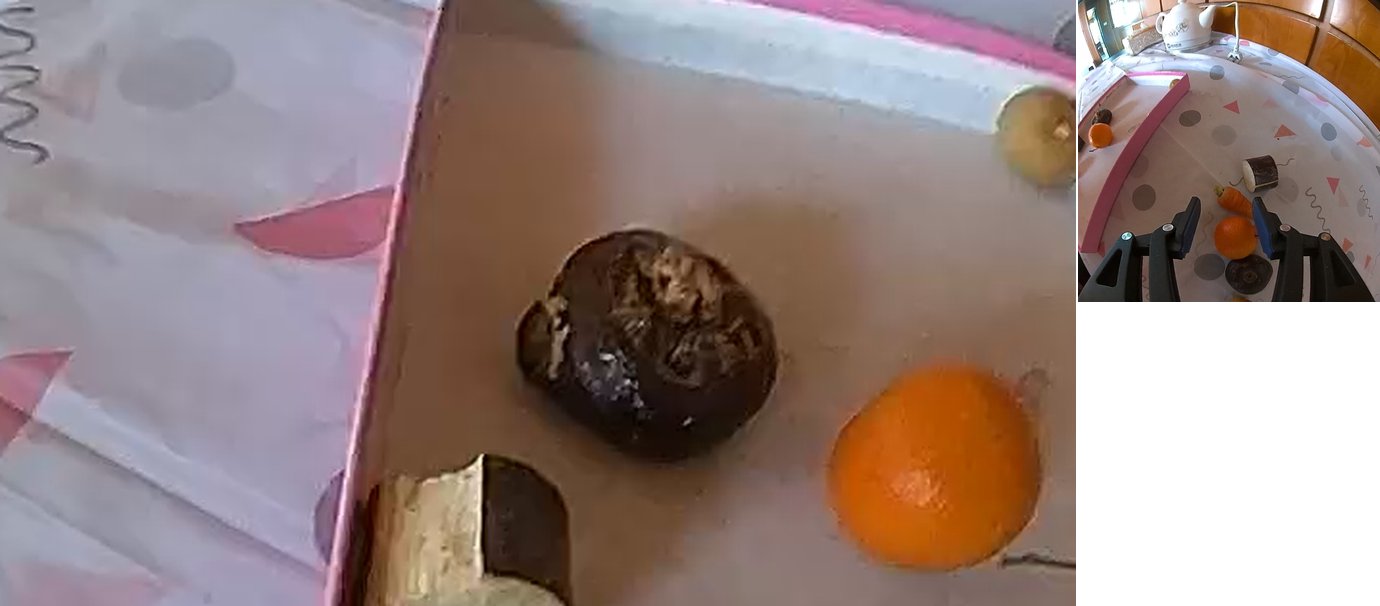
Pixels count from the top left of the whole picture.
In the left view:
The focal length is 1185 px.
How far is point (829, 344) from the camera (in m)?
0.252
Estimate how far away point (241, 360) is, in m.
0.227
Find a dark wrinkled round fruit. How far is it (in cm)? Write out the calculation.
Pixel: (649, 341)
Edges: (557, 273), (747, 423)
Apparent size = sqrt((747 - 557)^2 + (423 - 273)^2) = 242 px
Physical size ≈ 4.5 cm
Distance = focal length * physical size / apparent size = 1185 * 4.5 / 242 = 22.0 cm
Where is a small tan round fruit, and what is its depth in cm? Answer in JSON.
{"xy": [1042, 137], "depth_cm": 29.4}
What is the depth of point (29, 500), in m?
0.199
